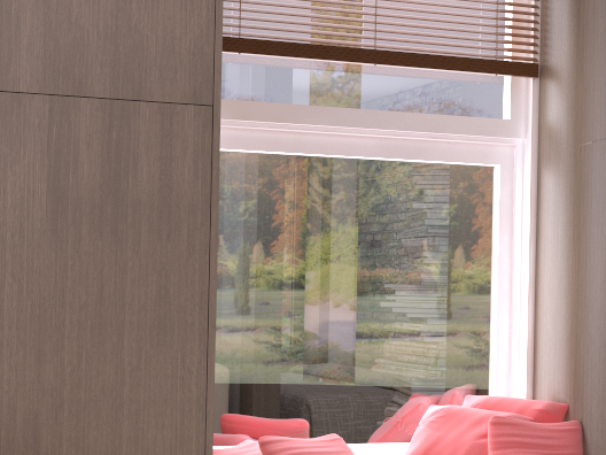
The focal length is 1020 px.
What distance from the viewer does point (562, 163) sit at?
3.91m

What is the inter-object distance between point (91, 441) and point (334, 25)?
1.81m

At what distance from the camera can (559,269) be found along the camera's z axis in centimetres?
389

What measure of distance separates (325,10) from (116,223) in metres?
1.31

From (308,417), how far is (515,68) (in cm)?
159

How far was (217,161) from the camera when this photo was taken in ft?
10.2

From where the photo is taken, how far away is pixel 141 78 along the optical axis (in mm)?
3069

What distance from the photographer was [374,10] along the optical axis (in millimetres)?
3998

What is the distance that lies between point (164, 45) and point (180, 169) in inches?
14.8

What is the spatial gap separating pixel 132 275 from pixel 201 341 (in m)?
0.29

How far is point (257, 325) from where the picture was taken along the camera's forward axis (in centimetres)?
387

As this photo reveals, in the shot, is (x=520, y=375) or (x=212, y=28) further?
(x=520, y=375)

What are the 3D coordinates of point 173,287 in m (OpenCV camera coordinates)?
(-0.39, 0.18, 3.06)

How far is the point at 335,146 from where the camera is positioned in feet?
13.0

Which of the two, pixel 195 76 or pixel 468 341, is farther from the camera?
pixel 468 341

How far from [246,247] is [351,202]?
46cm

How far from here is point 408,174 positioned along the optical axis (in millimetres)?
4067

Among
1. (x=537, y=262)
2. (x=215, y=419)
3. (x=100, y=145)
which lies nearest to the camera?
(x=100, y=145)

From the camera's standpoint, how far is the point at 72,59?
3.02 meters

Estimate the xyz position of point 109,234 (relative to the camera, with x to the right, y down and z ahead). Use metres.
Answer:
(-0.58, 0.02, 3.02)

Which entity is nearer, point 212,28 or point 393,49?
point 212,28

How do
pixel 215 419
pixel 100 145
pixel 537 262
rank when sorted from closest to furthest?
pixel 100 145 < pixel 215 419 < pixel 537 262

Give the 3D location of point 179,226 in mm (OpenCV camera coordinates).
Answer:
(-374, -1, 3077)
